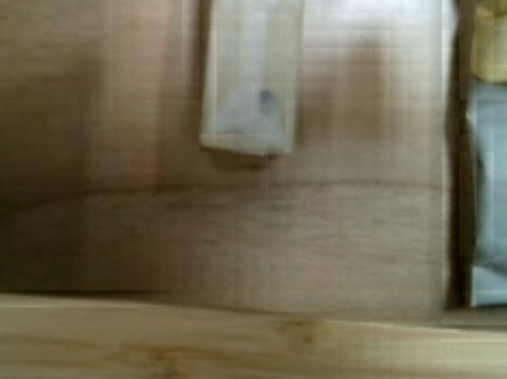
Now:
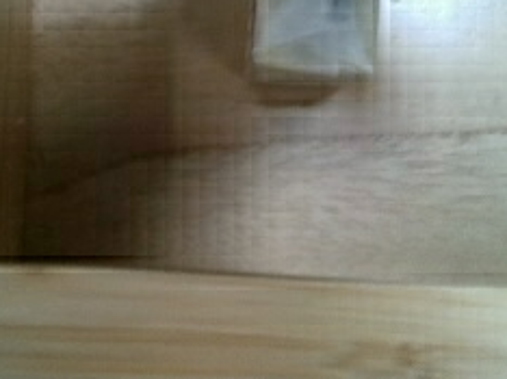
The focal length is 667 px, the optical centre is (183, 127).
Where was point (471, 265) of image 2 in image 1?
[322, 291]
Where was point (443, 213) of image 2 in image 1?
[301, 248]
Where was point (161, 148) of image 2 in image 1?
[78, 190]
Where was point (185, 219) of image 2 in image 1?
[95, 247]
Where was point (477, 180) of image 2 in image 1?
[329, 222]
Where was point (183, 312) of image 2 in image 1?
[12, 321]
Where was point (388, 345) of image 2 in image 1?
[146, 347]
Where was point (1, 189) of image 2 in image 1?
out of view
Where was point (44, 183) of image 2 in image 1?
out of view
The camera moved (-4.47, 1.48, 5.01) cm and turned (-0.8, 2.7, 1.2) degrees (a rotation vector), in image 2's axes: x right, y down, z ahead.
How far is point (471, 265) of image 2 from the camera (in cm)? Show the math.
In image 1: (322, 291)
Lens distortion: small
Without the rotation = (322, 291) rotated by (0.8, -2.7, -1.2) degrees = (292, 277)
Shift in x = 292 - 471 = -179 px
Pixels from centre = 292 - 183 = 109 px
Depth = (focal length · move right - pixels from centre · move ahead) / shift = (667 · (-4.47) - 109 · 5.01) / (-179) = (-2981.49 - 546.09) / (-179) = -3527.58 / (-179) = 19.7 cm
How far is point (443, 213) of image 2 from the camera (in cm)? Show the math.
In image 1: (301, 248)
Lens distortion: small
Without the rotation = (301, 248) rotated by (0.8, -2.7, -1.2) degrees = (271, 235)
Shift in x = 271 - 443 = -172 px
Pixels from centre = 271 - 183 = 88 px
Depth = (focal length · move right - pixels from centre · move ahead) / shift = (667 · (-4.47) - 88 · 5.01) / (-172) = (-2981.49 - 440.88) / (-172) = -3422.37 / (-172) = 19.9 cm
